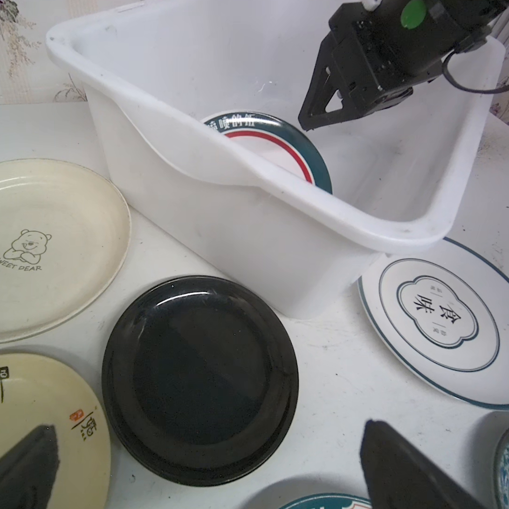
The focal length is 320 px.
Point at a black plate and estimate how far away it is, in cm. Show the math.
Location: (201, 373)
Opposite edges: (102, 381), (298, 381)
Span in the image = 298 - 102 = 196 px
Physical span ≈ 14.7 cm
Depth = focal length × physical span / span in the image = 320 × 14.7 / 196 = 24.0 cm
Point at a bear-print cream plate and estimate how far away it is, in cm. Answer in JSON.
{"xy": [8, 249], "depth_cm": 30.4}
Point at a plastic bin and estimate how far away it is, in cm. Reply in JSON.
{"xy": [182, 57], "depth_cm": 37.2}
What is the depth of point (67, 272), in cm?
29.7
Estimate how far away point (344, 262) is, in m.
0.207
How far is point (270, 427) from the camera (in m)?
0.224
